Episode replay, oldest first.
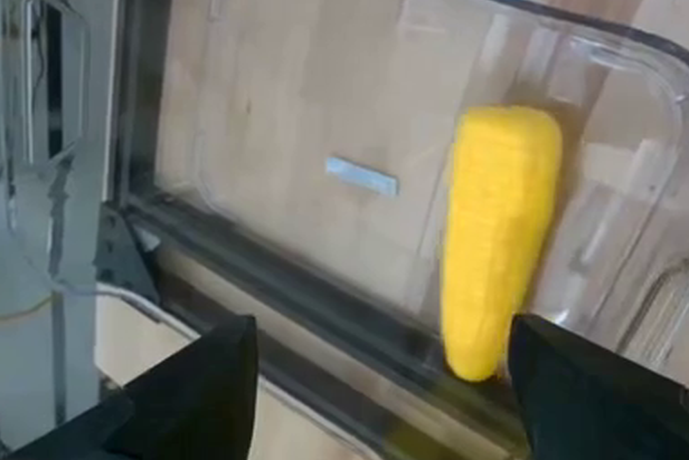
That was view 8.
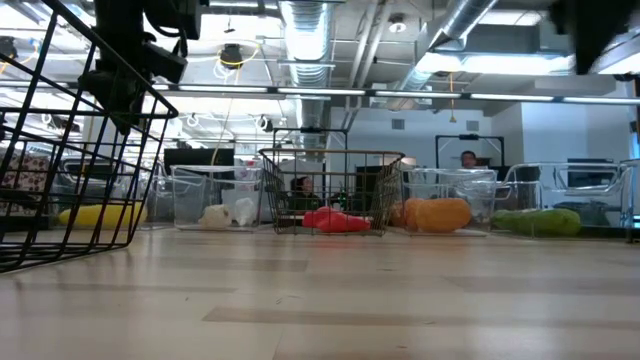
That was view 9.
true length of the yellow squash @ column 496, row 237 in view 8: 12 centimeters
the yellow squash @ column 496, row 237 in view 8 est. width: 4 centimeters
